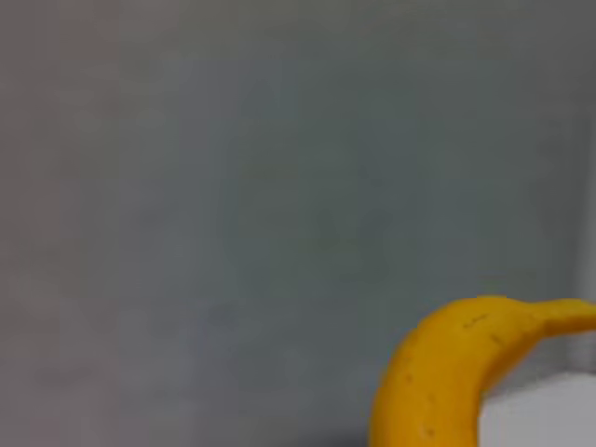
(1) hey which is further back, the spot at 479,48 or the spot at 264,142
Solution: The spot at 479,48
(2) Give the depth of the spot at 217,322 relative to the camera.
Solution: 51.1 centimeters
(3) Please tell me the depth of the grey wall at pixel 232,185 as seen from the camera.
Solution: 49.4 centimeters
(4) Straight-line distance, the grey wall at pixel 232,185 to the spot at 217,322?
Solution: 12.4 centimeters
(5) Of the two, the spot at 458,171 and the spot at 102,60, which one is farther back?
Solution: The spot at 458,171
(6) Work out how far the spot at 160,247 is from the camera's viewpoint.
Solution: 46.3 centimeters
